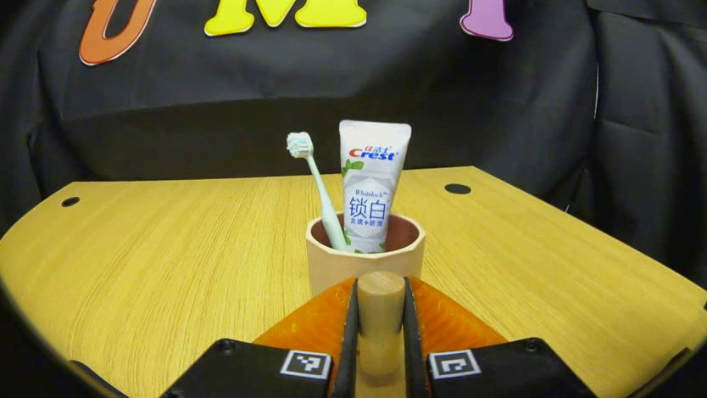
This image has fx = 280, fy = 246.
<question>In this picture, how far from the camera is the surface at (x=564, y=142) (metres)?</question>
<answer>0.615</answer>
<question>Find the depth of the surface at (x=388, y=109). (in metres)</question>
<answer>0.561</answer>
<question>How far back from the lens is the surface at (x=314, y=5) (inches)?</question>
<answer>17.4</answer>
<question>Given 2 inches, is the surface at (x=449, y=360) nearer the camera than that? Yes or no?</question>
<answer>No.</answer>
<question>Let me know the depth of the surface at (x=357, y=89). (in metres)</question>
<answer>0.536</answer>
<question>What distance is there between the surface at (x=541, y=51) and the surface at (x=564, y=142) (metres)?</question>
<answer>0.318</answer>
